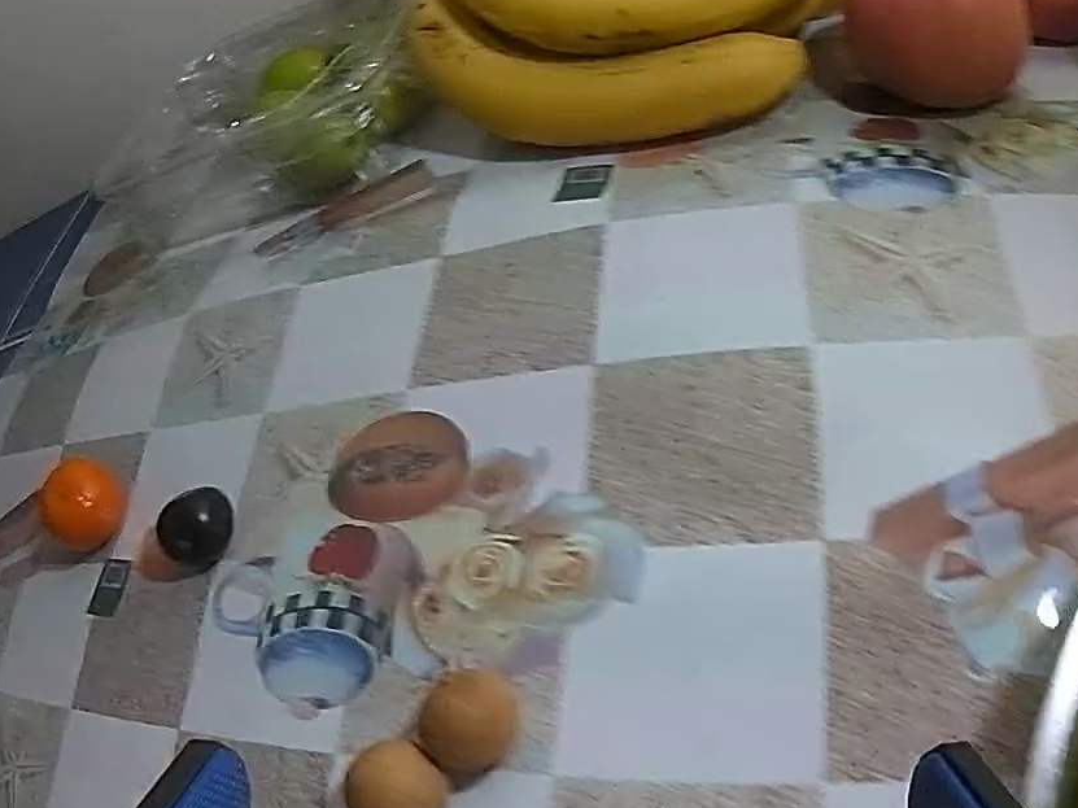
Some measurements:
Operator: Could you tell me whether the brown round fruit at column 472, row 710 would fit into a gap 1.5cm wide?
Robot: no
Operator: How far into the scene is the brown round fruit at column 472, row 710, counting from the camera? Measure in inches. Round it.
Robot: 7
